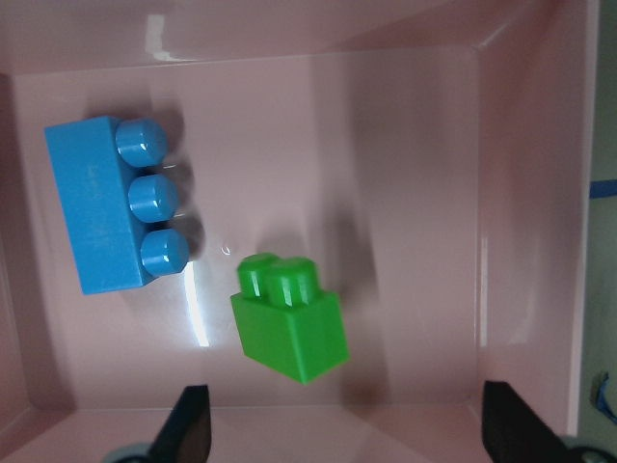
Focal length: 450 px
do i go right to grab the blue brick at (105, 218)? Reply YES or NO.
NO
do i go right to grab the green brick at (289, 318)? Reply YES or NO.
NO
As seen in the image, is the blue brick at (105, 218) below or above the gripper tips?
Above
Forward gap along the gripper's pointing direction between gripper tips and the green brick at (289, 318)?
Approximately 5.3 cm
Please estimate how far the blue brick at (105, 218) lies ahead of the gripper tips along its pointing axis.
Approximately 9.1 cm
